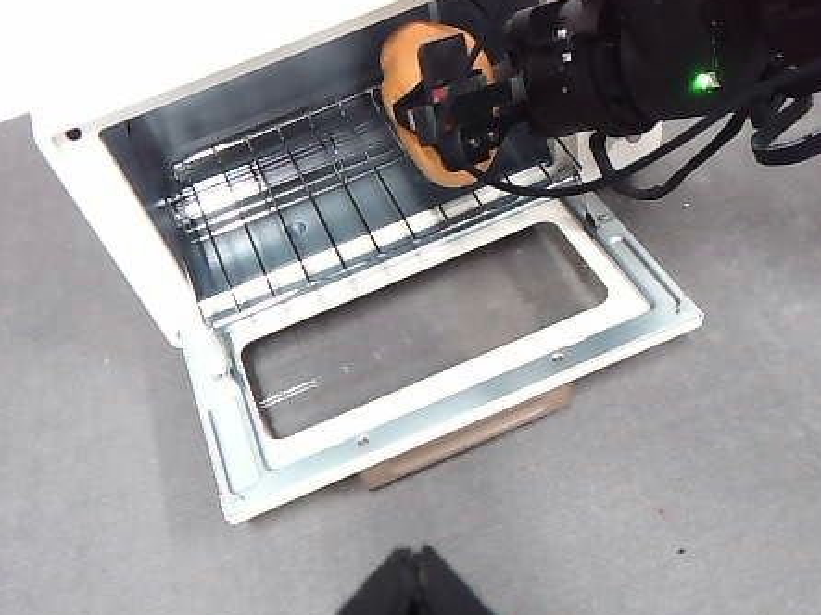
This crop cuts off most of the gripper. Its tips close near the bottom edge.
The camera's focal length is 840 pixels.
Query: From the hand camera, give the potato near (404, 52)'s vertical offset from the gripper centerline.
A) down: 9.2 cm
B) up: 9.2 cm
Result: B) up: 9.2 cm
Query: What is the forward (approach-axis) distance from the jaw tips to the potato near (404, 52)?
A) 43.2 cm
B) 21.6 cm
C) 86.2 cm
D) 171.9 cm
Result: A) 43.2 cm
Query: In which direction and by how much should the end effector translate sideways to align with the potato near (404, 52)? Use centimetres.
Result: Left: 0.6 cm.
